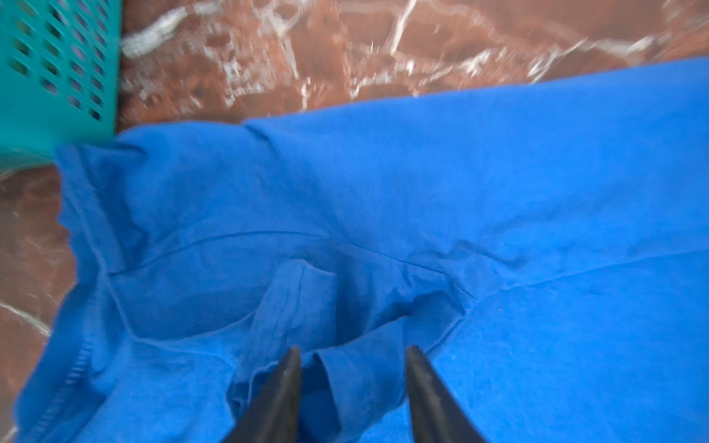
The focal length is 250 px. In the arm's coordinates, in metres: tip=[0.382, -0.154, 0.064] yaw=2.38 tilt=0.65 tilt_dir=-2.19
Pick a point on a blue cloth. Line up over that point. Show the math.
Blue cloth: at (488, 226)
Going straight down, the gripper lands at: (358, 336)
Gap right in the image: about 0.073 m
Gap up in the image: about 0.054 m
Image right, in the arm's axes = (cos(yaw), sin(yaw)) = (cos(2.38), sin(2.38)) = (-0.724, 0.690)
Image up, in the arm's axes = (-sin(yaw), cos(yaw)) = (-0.690, -0.724)
Move = gap right * image right + gap up * image up = 0.073 * (-0.724, 0.690) + 0.054 * (-0.690, -0.724) = (-0.090, 0.011) m
Goal = tip + move = (0.382, -0.154) + (-0.090, 0.011) = (0.292, -0.143) m
Length of the move = sqrt((-0.090)^2 + 0.011^2) = 0.091 m
Lined up already (within 0.02 m)? 0.091 >= 0.02, so no
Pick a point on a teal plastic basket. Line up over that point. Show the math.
Teal plastic basket: at (60, 37)
Going straight down, the gripper lands at: (358, 336)
Gap right in the image: about -0.172 m
Gap up in the image: about 0.159 m
Image right, in the arm's axes = (cos(yaw), sin(yaw)) = (cos(2.38), sin(2.38)) = (-0.724, 0.690)
Image up, in the arm's axes = (-sin(yaw), cos(yaw)) = (-0.690, -0.724)
Move = gap right * image right + gap up * image up = -0.172 * (-0.724, 0.690) + 0.159 * (-0.690, -0.724) = (0.015, -0.234) m
Goal = tip + move = (0.382, -0.154) + (0.015, -0.234) = (0.397, -0.388) m
Length of the move = sqrt(0.015^2 + (-0.234)^2) = 0.234 m
Lined up already (within 0.02 m)? 0.234 >= 0.02, so no
